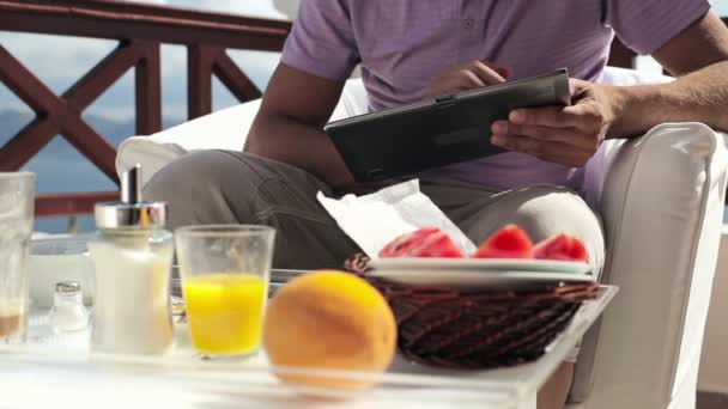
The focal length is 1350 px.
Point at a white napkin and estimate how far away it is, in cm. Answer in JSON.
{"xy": [390, 217], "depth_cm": 136.3}
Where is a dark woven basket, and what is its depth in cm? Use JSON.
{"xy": [477, 322], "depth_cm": 105.4}
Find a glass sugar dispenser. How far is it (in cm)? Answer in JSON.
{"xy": [132, 273], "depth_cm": 113.2}
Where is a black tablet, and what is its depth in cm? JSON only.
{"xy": [438, 128], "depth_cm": 157.6}
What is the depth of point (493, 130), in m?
1.558
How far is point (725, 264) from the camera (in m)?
2.335
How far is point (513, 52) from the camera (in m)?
1.782
